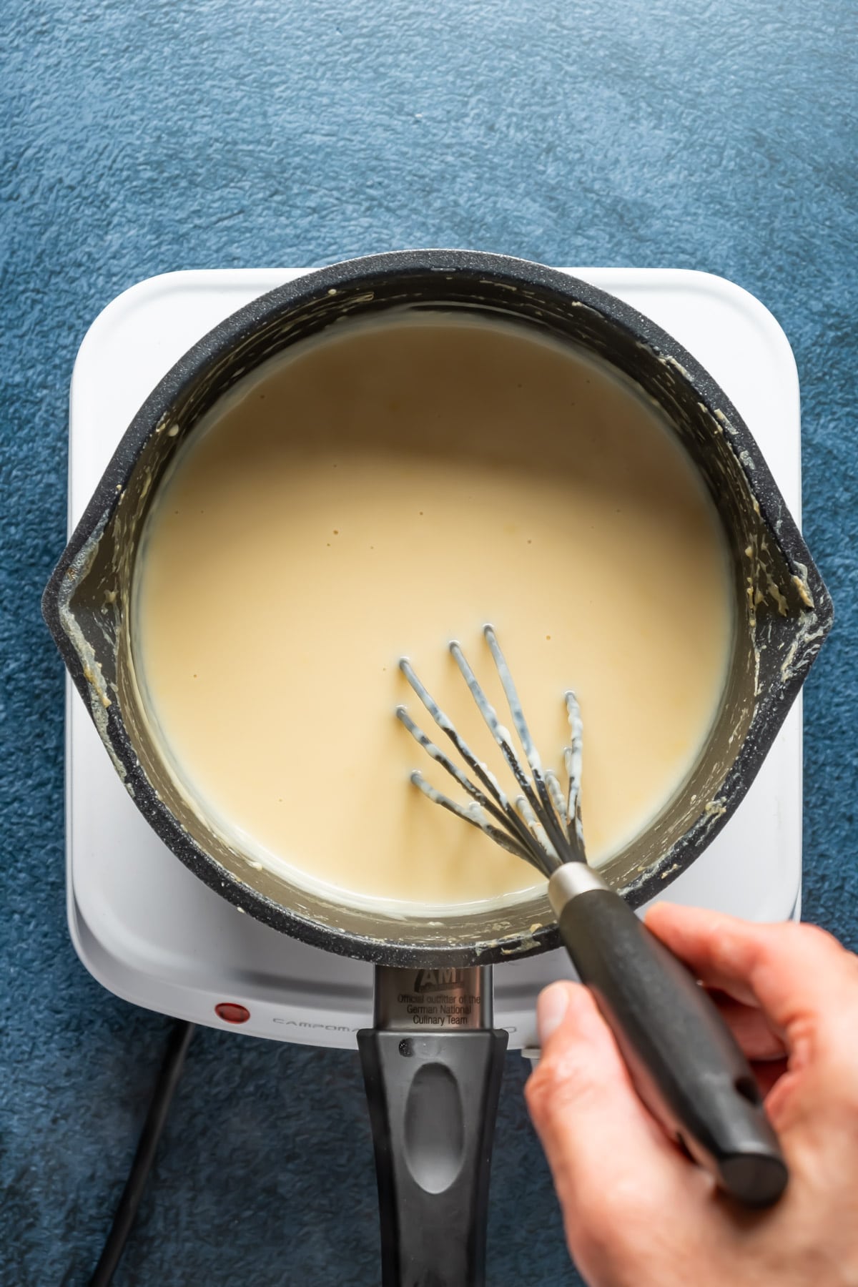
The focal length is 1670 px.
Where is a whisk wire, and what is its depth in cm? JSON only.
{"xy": [538, 788], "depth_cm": 45.2}
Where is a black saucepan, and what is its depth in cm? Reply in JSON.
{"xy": [453, 946], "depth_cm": 42.1}
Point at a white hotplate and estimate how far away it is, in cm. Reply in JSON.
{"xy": [239, 952], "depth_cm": 48.1}
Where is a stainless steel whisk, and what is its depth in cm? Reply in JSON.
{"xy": [613, 945], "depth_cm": 35.6}
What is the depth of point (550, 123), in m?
0.564
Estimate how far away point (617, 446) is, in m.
0.487
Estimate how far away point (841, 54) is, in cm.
57.7
